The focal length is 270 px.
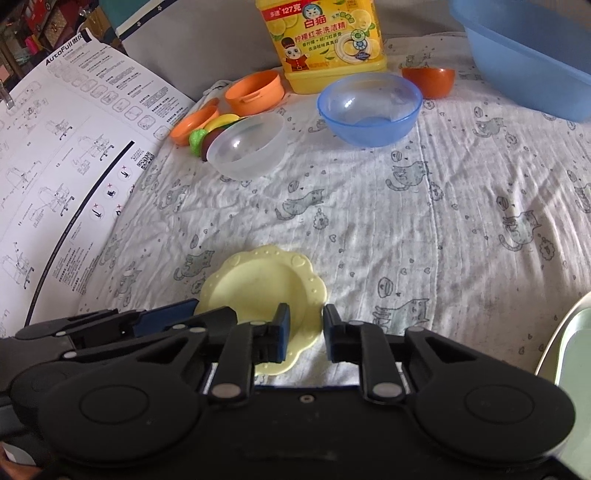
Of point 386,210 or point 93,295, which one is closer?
point 386,210

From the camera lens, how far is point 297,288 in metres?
0.165

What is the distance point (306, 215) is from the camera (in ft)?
0.784

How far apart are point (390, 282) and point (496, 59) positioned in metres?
0.291

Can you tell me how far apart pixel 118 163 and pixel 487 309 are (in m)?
0.604

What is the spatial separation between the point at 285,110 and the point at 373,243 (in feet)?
0.803

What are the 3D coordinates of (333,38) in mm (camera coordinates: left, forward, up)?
(-35, 275, 260)

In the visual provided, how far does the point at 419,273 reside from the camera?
0.181m

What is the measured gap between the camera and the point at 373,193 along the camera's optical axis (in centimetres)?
23.1

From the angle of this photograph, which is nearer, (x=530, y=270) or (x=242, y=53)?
(x=530, y=270)

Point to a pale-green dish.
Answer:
[569,347]

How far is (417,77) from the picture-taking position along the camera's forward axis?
0.249m

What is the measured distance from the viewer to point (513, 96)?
229 millimetres

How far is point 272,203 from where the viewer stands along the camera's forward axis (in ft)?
0.830

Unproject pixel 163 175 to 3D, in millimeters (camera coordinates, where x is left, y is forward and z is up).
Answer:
(223, 380, 107)

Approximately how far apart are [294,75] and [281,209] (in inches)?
9.12

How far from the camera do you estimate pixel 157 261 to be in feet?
0.896

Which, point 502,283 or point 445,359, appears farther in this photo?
point 502,283
